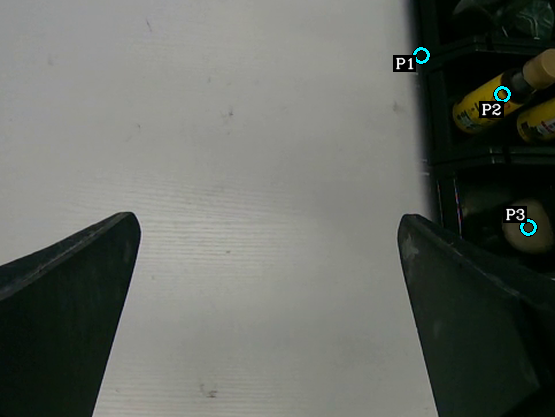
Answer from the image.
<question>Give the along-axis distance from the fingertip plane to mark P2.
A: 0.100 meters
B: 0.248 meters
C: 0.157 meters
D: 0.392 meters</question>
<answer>B: 0.248 meters</answer>
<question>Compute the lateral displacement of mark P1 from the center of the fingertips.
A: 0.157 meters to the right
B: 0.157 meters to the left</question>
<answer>A: 0.157 meters to the right</answer>
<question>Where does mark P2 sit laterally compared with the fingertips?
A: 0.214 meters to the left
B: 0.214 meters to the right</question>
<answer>B: 0.214 meters to the right</answer>
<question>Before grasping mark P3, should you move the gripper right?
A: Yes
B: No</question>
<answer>A: Yes</answer>
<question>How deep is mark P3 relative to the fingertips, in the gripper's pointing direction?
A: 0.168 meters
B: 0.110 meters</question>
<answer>A: 0.168 meters</answer>
